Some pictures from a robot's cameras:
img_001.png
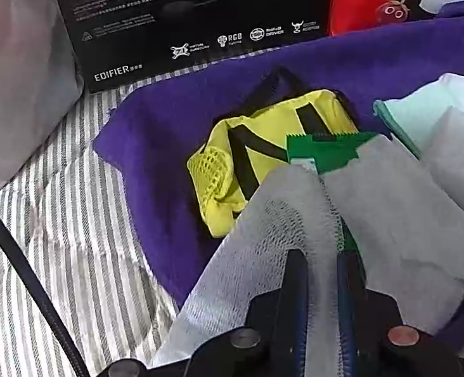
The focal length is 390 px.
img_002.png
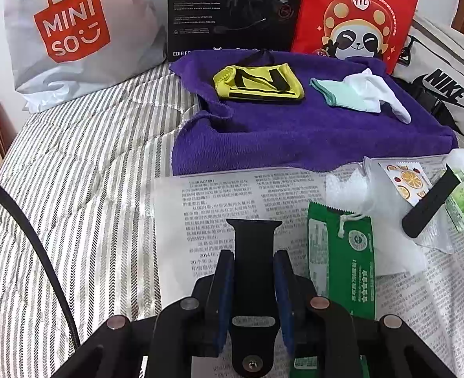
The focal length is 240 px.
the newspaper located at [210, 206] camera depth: 17cm
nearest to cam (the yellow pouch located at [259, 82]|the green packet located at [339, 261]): the green packet
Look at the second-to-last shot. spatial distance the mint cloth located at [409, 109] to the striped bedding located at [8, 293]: 29cm
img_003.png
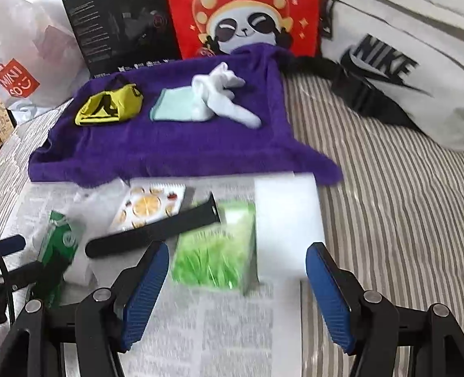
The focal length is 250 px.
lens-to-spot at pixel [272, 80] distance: 29cm
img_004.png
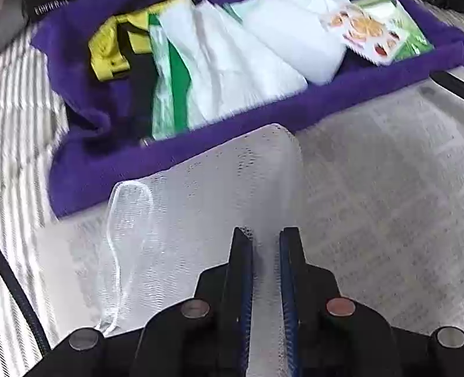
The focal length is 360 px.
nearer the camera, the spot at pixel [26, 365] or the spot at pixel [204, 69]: the spot at pixel [26, 365]
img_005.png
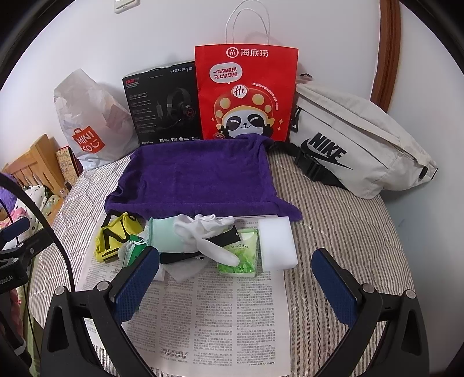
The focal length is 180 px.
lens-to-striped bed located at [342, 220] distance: 30cm
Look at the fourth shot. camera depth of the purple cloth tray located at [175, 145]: 20cm
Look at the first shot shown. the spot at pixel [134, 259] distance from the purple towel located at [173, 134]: 8cm
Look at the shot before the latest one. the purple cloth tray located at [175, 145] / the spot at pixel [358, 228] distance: 12cm
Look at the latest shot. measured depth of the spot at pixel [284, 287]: 22cm
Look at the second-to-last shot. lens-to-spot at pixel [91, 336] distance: 7cm
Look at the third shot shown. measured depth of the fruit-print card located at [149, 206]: 23cm
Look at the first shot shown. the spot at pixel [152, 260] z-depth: 18cm
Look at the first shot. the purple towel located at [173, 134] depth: 24cm
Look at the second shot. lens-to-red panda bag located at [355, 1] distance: 27cm
